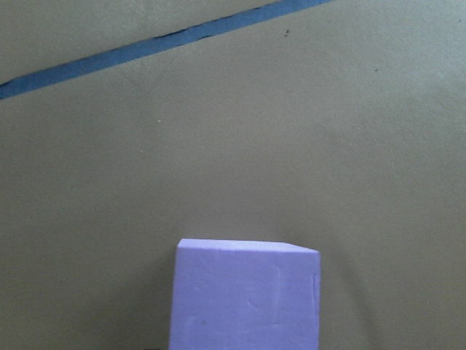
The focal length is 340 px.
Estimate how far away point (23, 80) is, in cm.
19.6
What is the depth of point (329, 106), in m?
0.22
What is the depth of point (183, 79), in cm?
20.8
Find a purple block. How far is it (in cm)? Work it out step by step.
Position in the image: (246, 294)
Edge pixels: (173, 294), (318, 298)
Apparent size = √((318 - 173)² + (298 - 294)²) = 145 px
True size ≈ 5.8 cm
Depth = focal length × true size / apparent size = 340 × 5.8 / 145 = 13.6 cm
